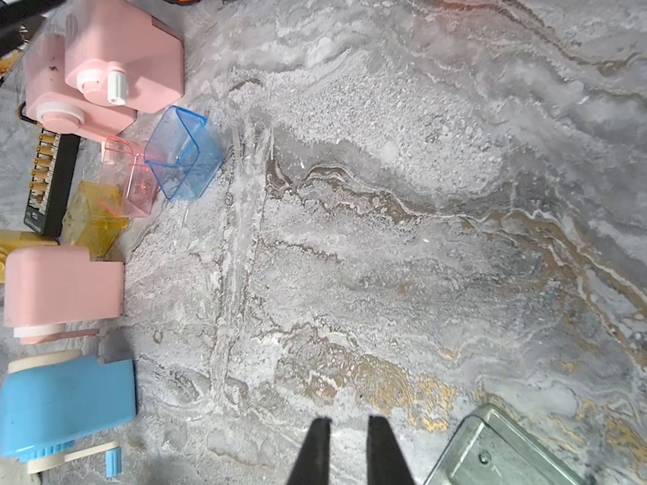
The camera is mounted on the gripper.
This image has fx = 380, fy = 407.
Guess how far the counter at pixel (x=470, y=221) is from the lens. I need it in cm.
roughly 18.9cm
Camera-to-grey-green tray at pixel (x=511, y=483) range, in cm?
roughly 17.1cm
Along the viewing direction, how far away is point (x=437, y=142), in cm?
roughly 20.2cm
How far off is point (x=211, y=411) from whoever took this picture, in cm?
roughly 29.7cm
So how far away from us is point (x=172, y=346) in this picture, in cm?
roughly 33.4cm
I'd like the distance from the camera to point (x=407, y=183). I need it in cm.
roughly 21.2cm
